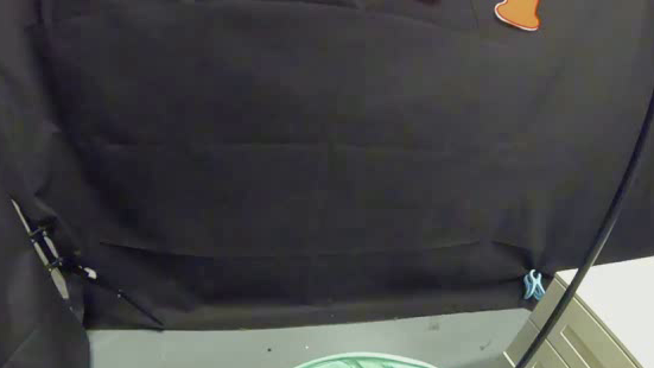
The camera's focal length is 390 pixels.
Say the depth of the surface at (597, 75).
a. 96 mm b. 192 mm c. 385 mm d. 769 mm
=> d. 769 mm
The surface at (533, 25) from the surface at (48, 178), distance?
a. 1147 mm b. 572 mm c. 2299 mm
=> a. 1147 mm
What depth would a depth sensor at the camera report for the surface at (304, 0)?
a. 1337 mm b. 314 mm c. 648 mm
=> c. 648 mm
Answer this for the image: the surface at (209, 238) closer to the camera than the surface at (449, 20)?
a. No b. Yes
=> a. No
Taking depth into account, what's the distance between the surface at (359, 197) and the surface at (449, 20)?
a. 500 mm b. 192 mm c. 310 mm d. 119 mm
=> a. 500 mm
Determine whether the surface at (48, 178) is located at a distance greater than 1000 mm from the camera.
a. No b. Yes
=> a. No
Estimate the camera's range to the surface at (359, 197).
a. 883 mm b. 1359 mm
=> a. 883 mm
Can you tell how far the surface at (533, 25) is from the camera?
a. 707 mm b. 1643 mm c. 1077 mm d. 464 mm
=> a. 707 mm
